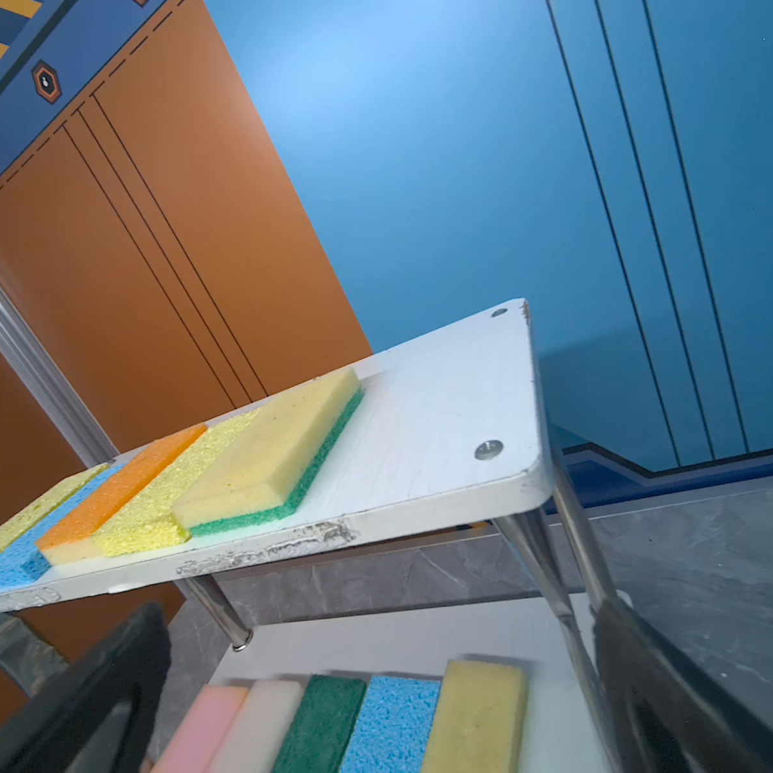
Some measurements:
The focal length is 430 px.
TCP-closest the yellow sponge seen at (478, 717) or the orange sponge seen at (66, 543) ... orange sponge
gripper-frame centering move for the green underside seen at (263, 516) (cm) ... left by 5.3, down by 6.2
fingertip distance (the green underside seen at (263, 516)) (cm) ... 12.5
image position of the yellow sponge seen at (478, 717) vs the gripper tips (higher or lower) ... lower
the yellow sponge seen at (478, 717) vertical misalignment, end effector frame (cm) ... down by 29.3
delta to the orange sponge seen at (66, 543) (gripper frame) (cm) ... left by 19.6, down by 12.6, forward by 14.1
